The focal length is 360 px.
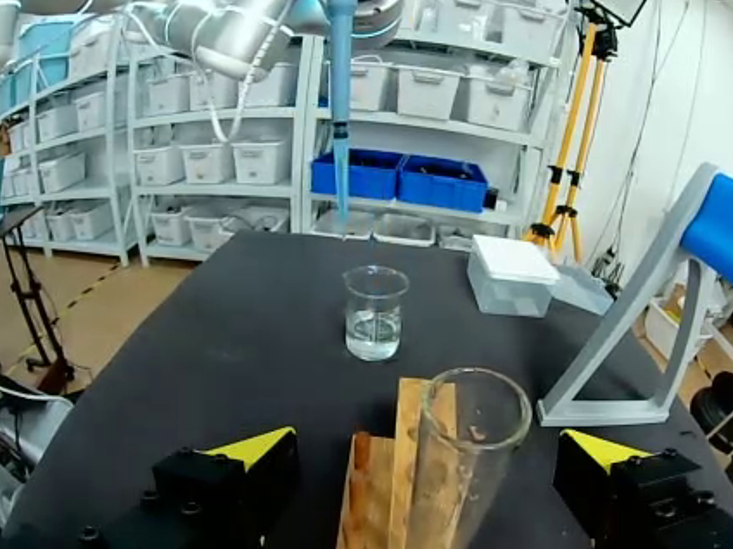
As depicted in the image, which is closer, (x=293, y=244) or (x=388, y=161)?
(x=293, y=244)

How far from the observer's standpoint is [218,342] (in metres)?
0.389

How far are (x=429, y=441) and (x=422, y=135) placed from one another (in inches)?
88.59

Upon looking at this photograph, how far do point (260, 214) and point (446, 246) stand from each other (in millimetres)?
1075

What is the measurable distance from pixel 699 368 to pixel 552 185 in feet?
4.858

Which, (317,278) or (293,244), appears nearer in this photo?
(317,278)

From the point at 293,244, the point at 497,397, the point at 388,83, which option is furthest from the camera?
the point at 388,83

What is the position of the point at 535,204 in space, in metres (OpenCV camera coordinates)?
(0.824, -0.365, 1.657)

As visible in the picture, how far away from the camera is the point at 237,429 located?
28.6 cm

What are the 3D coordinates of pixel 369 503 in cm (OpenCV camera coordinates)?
(-0.4, 14.5, 20.1)

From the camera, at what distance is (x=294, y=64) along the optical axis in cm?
164.6

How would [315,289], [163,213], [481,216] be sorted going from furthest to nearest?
[163,213]
[481,216]
[315,289]

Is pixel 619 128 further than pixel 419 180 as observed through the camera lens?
Yes

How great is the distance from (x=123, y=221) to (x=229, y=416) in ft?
8.444

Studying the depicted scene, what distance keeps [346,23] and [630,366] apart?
0.480m

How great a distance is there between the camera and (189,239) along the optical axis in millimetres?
2170

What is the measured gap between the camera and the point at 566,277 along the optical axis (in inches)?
21.45

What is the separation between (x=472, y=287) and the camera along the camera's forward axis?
53.4cm

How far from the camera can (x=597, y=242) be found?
2.204 metres

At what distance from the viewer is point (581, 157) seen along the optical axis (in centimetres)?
160.9

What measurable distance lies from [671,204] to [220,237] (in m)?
3.079

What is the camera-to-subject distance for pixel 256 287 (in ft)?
1.648

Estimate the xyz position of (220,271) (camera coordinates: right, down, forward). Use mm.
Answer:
(-229, -8, 538)
